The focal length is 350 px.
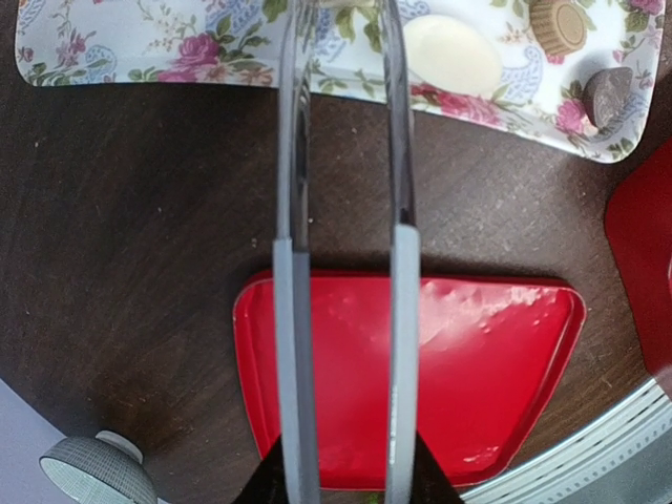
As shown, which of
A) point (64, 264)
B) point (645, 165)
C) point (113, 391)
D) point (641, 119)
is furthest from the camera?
point (113, 391)

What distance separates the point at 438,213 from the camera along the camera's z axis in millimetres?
152

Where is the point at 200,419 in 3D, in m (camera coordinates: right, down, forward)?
(-0.103, 0.111, 0.221)

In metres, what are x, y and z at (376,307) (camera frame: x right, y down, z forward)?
(0.015, 0.022, 0.172)

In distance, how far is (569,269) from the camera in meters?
0.162

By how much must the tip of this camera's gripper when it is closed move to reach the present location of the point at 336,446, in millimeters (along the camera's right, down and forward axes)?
(-7, 77, 133)

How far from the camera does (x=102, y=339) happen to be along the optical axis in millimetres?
193

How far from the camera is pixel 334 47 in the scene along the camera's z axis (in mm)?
119

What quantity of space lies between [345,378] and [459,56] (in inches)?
6.69

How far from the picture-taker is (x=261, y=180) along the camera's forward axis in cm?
14.7

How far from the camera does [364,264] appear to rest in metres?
0.163

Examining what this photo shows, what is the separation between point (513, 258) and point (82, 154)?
0.733 feet

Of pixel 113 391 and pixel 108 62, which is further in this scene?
pixel 113 391

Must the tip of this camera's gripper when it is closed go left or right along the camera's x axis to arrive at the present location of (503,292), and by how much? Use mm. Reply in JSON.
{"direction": "right", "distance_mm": 79}

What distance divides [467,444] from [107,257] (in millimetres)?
266

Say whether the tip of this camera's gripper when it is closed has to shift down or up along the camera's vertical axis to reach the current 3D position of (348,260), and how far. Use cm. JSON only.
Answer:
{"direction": "up", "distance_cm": 5.4}

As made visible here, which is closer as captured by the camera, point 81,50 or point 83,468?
point 81,50

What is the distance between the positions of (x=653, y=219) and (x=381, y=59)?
0.440 ft

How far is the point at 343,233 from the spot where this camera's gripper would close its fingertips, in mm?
92

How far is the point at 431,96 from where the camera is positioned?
0.387 feet

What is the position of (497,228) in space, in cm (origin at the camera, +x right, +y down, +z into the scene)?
(7.1, -1.6, 15.4)

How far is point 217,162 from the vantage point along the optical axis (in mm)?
143

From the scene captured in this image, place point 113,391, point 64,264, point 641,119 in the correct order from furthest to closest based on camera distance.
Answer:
point 113,391 → point 64,264 → point 641,119

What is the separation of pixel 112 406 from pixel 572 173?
34.2cm

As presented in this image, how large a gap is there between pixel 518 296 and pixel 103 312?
24.0 cm

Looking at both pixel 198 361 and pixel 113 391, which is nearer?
pixel 198 361

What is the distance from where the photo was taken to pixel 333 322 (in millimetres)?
177
